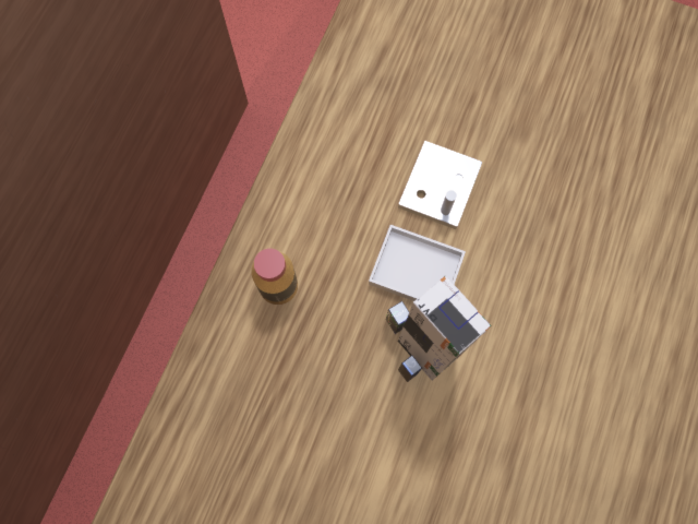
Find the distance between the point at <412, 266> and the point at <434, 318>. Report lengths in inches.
about 8.2 inches
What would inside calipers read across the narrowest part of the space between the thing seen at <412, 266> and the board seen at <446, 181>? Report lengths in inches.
about 1.0 inches
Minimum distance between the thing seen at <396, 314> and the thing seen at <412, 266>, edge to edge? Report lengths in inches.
about 0.7 inches
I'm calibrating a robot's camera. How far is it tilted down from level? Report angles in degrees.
about 74°
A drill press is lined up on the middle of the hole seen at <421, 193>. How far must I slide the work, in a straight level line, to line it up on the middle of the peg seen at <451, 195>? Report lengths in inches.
about 1.3 inches
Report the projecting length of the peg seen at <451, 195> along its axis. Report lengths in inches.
about 1.8 inches
